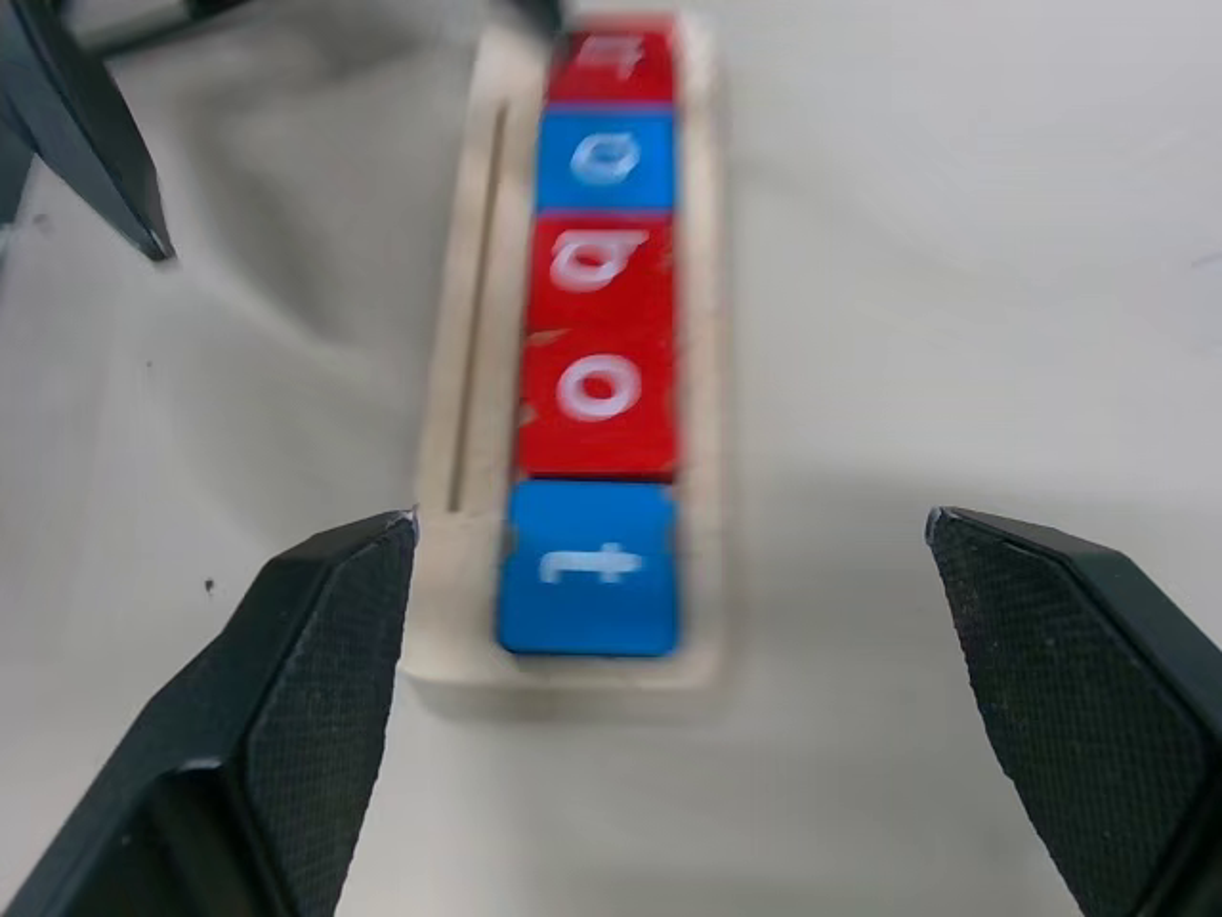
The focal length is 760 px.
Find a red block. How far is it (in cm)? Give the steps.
Position in the image: (596, 419)
Edges: (522, 405), (673, 405)
Apparent size = 673 - 522 = 151 px
True size ≈ 3.4 cm
Depth = focal length · true size / apparent size = 760 · 3.4 / 151 = 17.1 cm
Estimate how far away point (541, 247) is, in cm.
18.4
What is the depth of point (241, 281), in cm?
19.9
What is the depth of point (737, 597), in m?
0.153
